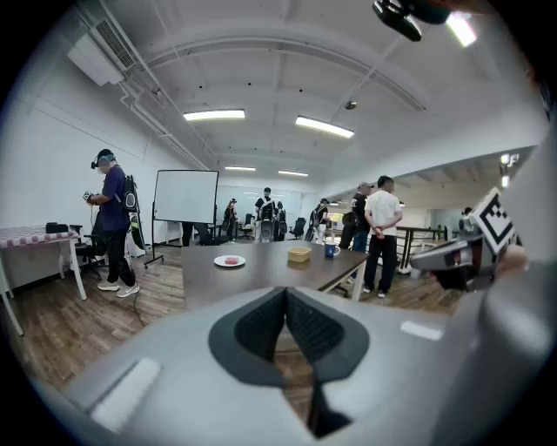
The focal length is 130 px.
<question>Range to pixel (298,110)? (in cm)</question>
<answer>Roughly 283.8 cm from the viewpoint.</answer>
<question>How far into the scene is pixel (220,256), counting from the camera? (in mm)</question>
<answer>The depth is 683 mm.</answer>
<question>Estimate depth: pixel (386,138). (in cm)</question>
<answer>267.9 cm, roughly.</answer>
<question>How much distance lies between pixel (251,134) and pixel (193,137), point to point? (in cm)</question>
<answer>Estimated: 195.3 cm.</answer>
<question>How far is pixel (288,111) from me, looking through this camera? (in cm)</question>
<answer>Roughly 293.7 cm from the viewpoint.</answer>
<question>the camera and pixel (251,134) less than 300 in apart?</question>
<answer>yes</answer>
